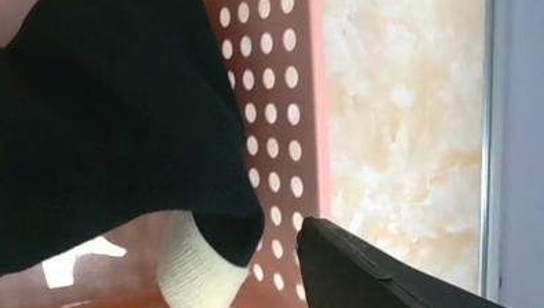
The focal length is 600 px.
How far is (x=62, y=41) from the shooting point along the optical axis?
0.209 m

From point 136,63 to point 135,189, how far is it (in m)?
0.049

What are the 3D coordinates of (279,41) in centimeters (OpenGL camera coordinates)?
(0.2, 4.6, -24.8)

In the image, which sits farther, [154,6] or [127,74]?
[154,6]

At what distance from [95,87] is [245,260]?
85mm

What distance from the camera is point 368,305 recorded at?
111 mm

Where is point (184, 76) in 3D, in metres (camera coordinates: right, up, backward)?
(-0.033, 0.029, -0.223)

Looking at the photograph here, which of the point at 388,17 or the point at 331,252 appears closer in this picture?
the point at 331,252

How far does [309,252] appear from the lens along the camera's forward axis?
0.146 m

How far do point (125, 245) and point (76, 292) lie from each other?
0.032m

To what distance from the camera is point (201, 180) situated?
0.661 feet

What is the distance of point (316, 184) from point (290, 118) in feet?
0.095

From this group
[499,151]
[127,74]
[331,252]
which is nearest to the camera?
[331,252]

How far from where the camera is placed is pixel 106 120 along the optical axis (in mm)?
195

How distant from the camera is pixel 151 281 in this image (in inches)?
11.39

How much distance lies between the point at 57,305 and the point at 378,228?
0.637 feet

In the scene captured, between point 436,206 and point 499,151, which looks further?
point 499,151

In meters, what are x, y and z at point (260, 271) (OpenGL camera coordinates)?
(-0.006, -0.054, -0.279)

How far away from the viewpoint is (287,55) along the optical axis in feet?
0.803

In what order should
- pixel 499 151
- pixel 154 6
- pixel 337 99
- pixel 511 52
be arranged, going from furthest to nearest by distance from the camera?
1. pixel 511 52
2. pixel 499 151
3. pixel 337 99
4. pixel 154 6

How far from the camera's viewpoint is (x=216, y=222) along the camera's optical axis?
0.704ft

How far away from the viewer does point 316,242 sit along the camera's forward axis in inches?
5.50

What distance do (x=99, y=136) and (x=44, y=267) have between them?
0.101m
